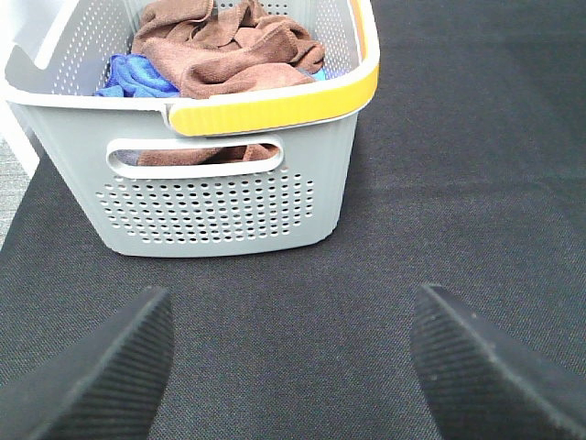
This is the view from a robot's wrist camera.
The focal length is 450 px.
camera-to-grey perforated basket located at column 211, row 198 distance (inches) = 13.8
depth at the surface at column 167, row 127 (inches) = 10.8
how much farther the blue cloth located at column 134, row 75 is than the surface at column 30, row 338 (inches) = 4.2
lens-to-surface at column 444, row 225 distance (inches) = 17.9
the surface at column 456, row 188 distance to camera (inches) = 19.2
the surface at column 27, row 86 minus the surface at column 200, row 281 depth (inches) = -3.4
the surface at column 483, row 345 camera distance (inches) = 3.4
